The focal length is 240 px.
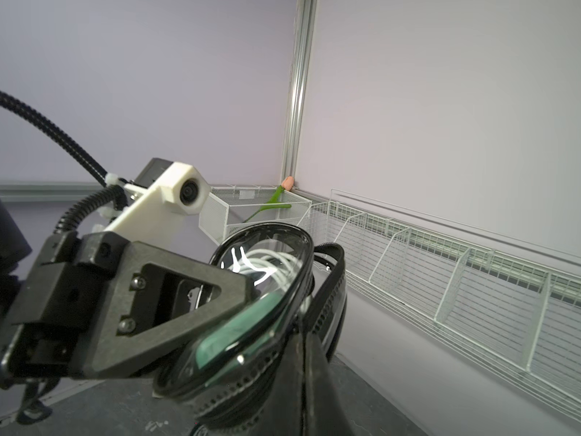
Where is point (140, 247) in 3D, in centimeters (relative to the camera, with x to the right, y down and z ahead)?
(-7.7, 1.4, 13.0)

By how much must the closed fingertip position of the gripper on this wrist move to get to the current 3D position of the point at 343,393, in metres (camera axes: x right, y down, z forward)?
(0.125, 0.344, 0.495)

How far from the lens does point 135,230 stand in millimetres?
151

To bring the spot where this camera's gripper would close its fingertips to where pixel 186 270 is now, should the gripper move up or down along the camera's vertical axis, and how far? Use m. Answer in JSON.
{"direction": "up", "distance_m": 0.023}

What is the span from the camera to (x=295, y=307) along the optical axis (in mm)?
109

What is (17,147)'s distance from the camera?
0.421 m

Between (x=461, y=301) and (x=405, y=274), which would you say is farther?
(x=405, y=274)

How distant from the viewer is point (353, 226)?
652mm

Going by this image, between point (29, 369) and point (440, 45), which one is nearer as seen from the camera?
point (29, 369)

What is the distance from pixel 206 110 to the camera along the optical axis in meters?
0.605

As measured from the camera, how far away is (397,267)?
1.869 feet

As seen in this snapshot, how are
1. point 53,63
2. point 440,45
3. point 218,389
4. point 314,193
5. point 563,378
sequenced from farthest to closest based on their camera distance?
1. point 314,193
2. point 440,45
3. point 53,63
4. point 563,378
5. point 218,389

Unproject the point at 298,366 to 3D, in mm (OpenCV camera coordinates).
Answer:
(3, 43, 76)

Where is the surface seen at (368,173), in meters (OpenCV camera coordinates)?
(0.197, -0.105, 0.602)

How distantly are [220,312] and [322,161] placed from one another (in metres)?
0.643

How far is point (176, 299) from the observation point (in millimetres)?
134

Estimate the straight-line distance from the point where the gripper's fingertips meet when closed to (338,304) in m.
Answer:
0.033

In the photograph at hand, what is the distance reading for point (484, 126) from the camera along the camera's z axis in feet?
1.372

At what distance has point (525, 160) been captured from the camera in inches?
14.97

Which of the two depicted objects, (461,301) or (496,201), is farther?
(461,301)

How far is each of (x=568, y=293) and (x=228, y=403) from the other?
51.7 centimetres

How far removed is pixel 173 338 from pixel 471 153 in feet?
1.740

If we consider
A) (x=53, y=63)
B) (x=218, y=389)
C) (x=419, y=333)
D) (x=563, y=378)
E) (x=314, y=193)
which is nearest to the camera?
(x=218, y=389)

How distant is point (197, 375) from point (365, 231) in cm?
57.5

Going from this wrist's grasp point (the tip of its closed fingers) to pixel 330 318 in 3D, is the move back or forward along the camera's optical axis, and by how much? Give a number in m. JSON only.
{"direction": "forward", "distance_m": 0.018}

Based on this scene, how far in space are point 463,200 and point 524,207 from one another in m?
0.086

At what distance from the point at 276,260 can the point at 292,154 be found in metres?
0.689
